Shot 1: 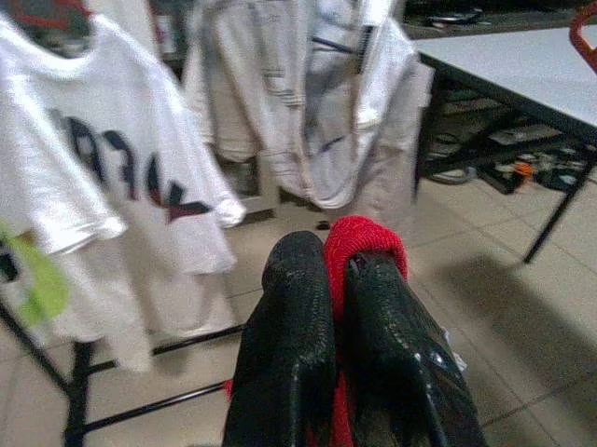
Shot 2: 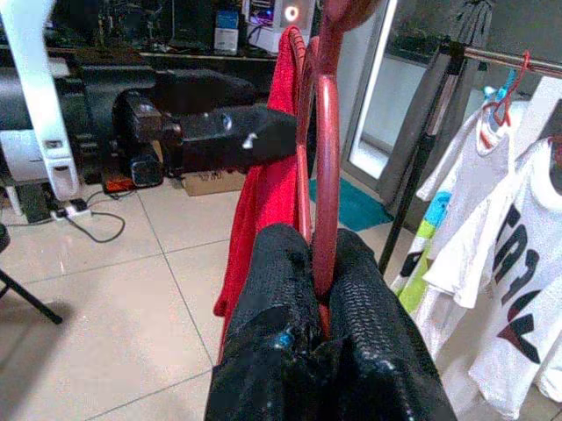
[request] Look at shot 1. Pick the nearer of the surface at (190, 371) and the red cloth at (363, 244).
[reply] the red cloth at (363, 244)
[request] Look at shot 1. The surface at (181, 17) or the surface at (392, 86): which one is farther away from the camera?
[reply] the surface at (181, 17)
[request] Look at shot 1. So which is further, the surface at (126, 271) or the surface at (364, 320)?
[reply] the surface at (126, 271)
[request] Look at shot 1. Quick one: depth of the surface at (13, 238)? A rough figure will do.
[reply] about 62 cm
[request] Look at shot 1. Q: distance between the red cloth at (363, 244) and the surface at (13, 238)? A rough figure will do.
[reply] about 73 cm
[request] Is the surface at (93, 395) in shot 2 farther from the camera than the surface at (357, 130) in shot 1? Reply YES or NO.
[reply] YES
